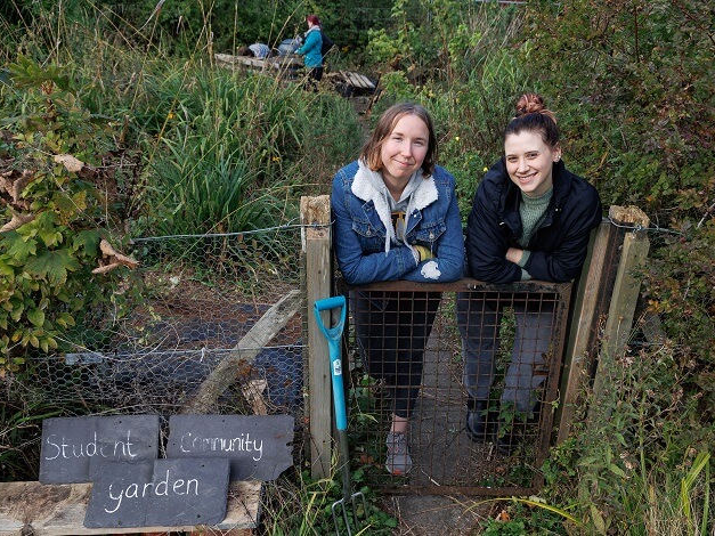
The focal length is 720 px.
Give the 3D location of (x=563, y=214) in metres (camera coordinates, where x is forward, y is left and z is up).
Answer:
(2.82, -0.81, 0.21)

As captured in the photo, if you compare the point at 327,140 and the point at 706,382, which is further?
the point at 327,140

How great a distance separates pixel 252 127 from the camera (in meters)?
5.84

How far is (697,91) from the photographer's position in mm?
2706

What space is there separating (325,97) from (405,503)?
4552 mm

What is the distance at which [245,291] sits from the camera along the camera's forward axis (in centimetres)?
485

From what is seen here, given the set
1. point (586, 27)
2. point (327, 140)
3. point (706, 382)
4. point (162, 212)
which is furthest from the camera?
point (327, 140)

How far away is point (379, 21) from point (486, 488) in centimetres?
1211

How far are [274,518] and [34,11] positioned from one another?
6.92m

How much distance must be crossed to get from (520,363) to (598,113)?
1182mm

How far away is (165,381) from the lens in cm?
321

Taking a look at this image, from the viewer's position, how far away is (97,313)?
3.19m

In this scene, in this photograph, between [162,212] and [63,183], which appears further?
[162,212]

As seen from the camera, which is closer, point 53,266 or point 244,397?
point 53,266

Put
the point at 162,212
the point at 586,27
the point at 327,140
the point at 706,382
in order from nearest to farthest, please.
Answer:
the point at 706,382
the point at 586,27
the point at 162,212
the point at 327,140

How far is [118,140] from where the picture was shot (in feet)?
14.5

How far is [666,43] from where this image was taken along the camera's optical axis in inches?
118

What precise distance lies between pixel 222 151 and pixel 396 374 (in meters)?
3.00

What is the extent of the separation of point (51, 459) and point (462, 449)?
1861 millimetres

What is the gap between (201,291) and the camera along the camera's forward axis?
4.78m

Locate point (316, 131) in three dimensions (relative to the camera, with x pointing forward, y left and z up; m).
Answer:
(6.15, 0.35, 1.16)

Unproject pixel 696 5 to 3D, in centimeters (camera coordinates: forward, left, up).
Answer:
(263, -125, 97)

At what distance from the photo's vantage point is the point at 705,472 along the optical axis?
2839 mm
